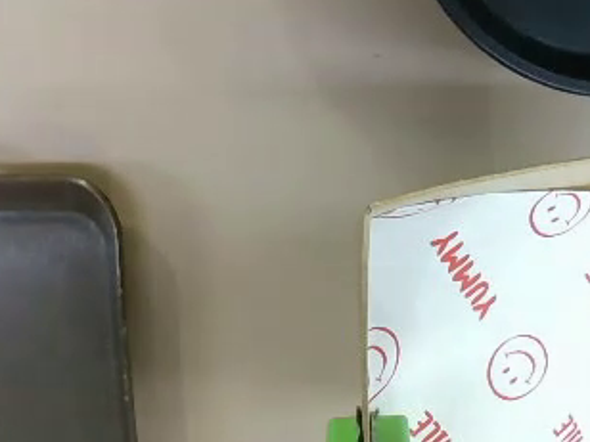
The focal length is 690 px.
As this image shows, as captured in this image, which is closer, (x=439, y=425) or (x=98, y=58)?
(x=439, y=425)

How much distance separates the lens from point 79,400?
1.182 ft

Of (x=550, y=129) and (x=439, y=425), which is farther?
(x=550, y=129)

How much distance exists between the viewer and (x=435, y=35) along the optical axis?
31.8 centimetres

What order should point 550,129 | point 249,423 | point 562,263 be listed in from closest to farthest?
point 562,263
point 550,129
point 249,423

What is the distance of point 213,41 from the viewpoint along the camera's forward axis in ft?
1.089

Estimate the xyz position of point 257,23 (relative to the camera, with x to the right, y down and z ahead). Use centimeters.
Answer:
(-1.9, -9.5, 32.8)

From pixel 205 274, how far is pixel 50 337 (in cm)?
9.6

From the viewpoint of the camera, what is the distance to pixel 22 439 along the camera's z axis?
0.369m

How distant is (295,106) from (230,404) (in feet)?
0.510

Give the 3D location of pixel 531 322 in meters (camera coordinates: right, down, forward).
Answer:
(0.055, 0.024, 0.155)

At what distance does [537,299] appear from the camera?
0.505 feet

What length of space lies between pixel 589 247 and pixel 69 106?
27.5 centimetres

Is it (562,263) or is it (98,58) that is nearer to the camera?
(562,263)

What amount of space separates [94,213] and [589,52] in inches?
9.57

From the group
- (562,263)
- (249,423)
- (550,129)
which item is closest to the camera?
(562,263)

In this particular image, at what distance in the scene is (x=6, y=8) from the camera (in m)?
0.345

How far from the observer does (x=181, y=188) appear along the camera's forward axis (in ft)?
1.122

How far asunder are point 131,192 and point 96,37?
82 mm

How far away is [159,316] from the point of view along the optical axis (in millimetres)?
351

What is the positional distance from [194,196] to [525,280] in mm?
217

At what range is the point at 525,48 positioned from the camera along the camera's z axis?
21.1 centimetres

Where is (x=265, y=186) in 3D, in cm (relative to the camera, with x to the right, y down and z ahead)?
(-1.5, -1.7, 33.6)
